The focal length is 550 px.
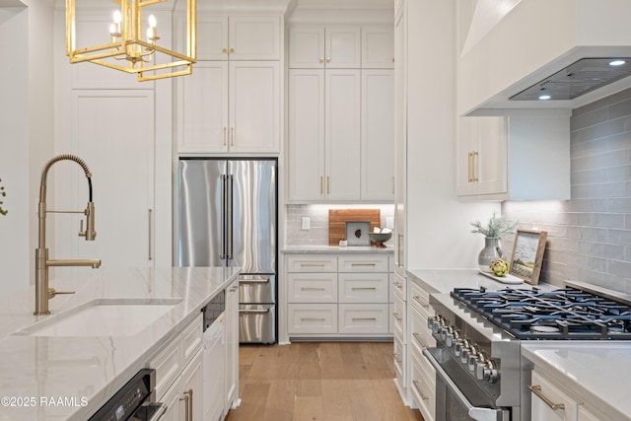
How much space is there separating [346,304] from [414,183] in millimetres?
1933

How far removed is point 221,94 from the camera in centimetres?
501

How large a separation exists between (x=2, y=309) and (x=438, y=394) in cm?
188

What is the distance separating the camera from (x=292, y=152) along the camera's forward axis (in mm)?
5266

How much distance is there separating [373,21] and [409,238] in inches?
103

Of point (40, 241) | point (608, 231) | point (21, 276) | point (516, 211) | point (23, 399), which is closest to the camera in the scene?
point (23, 399)

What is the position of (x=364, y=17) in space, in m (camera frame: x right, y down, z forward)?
(0.46, -1.83, 5.23)

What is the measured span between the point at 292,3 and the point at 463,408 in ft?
13.1

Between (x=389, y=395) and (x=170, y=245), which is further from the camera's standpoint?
(x=170, y=245)

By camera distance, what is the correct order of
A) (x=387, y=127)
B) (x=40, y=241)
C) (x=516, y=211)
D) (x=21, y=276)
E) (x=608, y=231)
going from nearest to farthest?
1. (x=40, y=241)
2. (x=608, y=231)
3. (x=516, y=211)
4. (x=21, y=276)
5. (x=387, y=127)

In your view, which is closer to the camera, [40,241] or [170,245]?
[40,241]

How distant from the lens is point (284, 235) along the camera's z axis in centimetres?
510

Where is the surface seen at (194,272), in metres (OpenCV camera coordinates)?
(-0.71, 0.36, 3.24)

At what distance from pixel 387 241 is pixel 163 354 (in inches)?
151

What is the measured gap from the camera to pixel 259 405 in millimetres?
3531

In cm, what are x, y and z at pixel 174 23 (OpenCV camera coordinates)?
(-127, -168, 494)

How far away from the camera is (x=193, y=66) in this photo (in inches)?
197

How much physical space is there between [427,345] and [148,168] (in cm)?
304

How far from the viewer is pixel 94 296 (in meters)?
2.41

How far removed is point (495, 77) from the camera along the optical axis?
215 centimetres

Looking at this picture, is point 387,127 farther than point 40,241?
Yes

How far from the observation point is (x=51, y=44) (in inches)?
189

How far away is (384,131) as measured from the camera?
5238 mm
